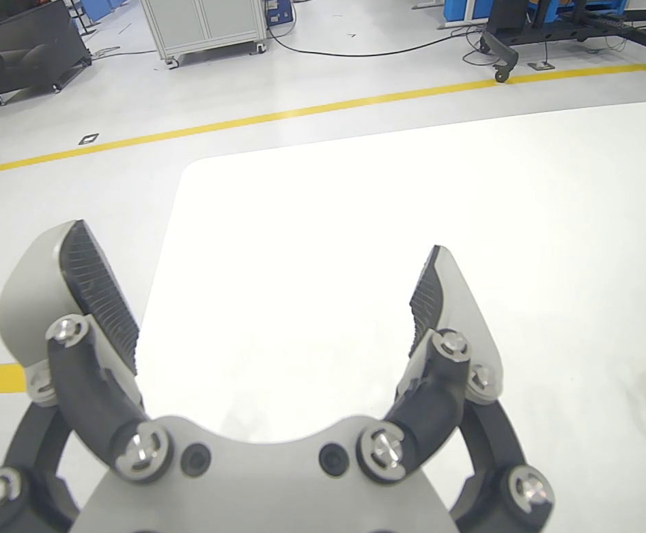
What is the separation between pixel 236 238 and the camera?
341mm

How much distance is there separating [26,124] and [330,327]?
3.18 metres

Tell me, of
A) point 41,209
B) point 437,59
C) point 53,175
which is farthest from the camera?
point 437,59

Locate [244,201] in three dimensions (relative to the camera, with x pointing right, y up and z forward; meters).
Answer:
(-0.092, 0.077, 0.374)

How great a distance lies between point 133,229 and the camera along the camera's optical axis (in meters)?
1.32

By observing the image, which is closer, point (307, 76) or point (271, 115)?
point (271, 115)

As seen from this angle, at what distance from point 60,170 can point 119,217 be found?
0.74 metres

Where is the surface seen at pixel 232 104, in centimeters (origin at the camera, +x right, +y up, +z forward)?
(-57.5, 104.2, 196.5)

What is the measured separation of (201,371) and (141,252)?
117.7 centimetres

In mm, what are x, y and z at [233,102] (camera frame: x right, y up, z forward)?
(-573, 1073, 1988)

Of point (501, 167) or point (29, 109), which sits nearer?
point (501, 167)

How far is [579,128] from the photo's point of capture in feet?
1.40

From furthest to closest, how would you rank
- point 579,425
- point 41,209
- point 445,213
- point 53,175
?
point 53,175
point 41,209
point 445,213
point 579,425

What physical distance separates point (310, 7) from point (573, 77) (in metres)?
2.60

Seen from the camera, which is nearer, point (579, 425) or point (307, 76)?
point (579, 425)

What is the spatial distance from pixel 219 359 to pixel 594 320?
0.29 meters

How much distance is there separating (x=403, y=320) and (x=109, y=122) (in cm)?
250.7

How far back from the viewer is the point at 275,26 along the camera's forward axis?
2.88m

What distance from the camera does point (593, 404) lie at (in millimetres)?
242

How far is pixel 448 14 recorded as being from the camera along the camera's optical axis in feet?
7.79

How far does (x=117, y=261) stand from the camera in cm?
121.8

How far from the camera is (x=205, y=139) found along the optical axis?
5.683 feet

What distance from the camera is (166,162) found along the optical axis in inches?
63.60
